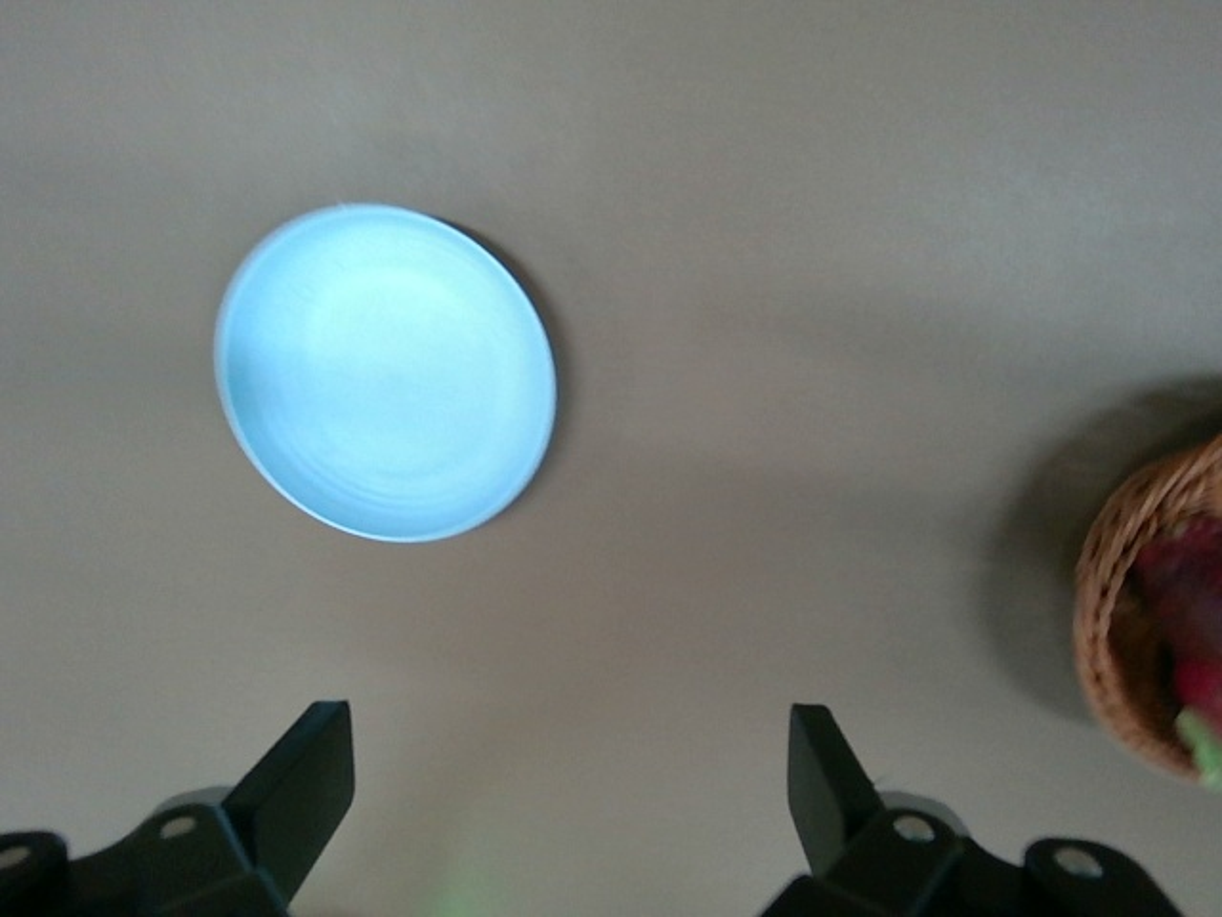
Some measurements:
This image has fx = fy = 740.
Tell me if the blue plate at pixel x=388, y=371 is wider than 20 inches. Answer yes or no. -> No
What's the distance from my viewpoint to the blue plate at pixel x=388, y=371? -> 18 inches
